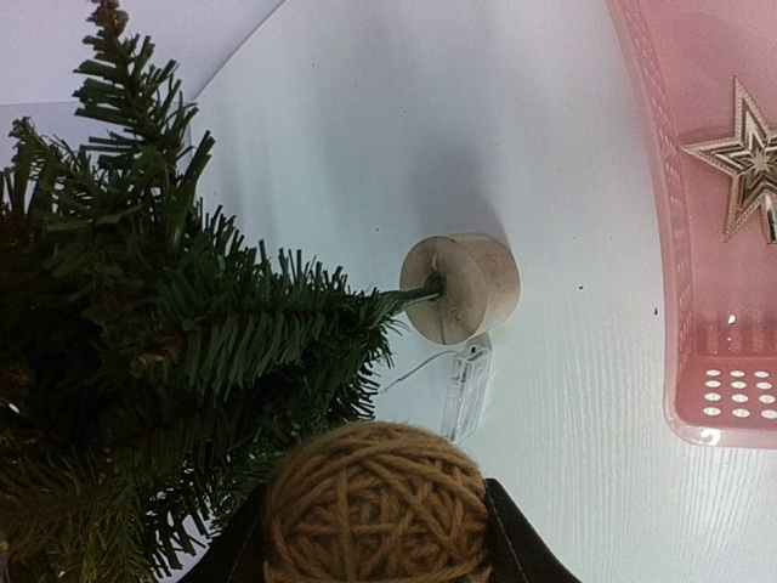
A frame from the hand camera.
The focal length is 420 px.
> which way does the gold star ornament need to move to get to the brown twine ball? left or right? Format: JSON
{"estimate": "left"}
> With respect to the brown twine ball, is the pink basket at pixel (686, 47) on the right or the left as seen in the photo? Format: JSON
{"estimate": "right"}
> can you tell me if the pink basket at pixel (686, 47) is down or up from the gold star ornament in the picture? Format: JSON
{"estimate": "up"}
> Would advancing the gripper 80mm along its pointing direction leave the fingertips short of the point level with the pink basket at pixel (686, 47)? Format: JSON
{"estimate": true}
